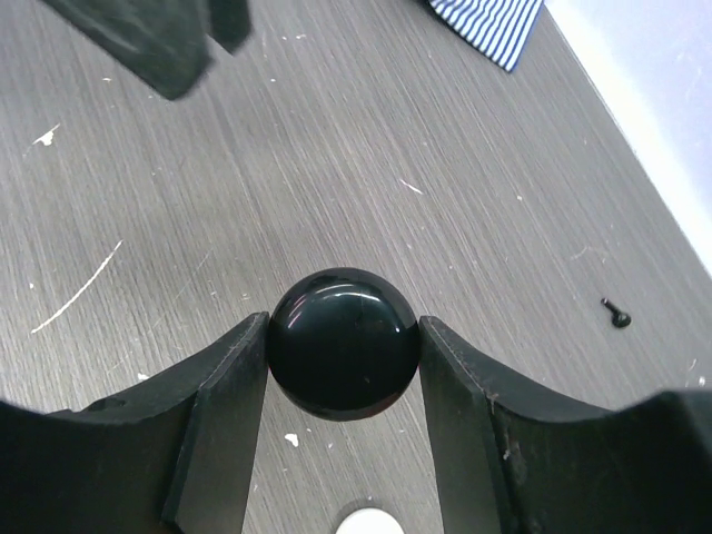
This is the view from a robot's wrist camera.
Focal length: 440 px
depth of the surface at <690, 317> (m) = 0.46
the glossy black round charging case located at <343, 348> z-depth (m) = 0.13
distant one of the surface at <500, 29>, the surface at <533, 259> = surface at <500, 29>
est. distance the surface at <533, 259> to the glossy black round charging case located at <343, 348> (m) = 0.34
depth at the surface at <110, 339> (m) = 0.28
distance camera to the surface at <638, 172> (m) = 0.52
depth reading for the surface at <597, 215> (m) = 0.47
